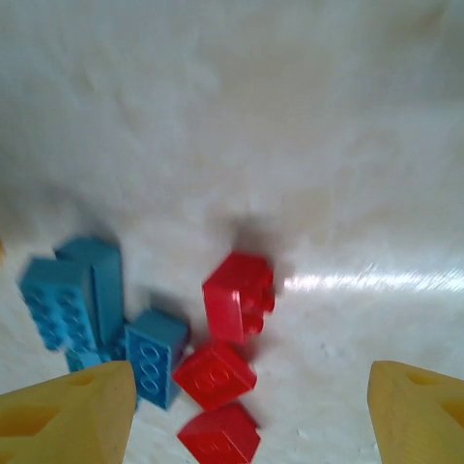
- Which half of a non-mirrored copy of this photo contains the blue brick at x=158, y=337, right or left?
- left
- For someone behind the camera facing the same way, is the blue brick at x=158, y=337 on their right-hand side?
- no
